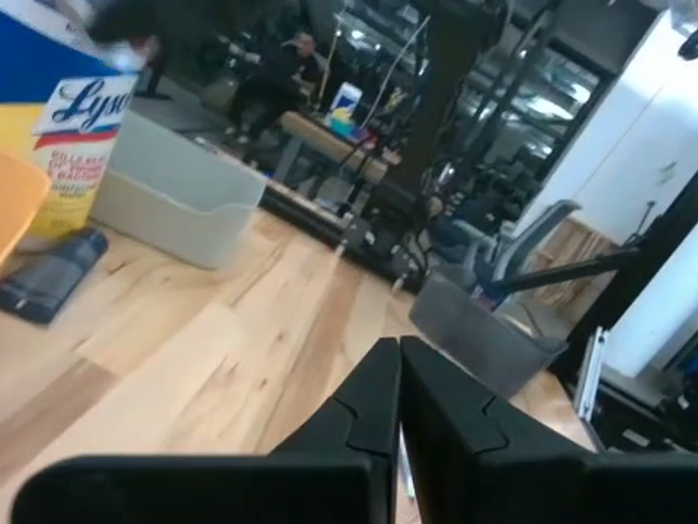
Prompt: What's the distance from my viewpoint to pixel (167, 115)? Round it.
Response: About 3.95 m

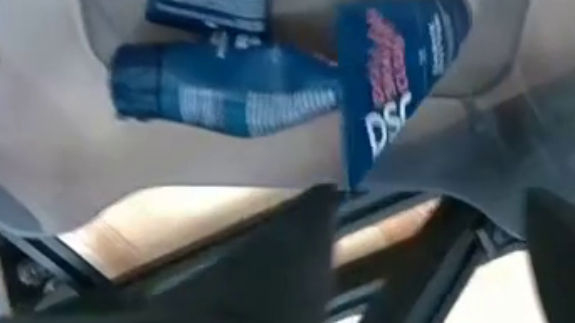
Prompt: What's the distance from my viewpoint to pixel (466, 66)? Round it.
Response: About 0.23 m

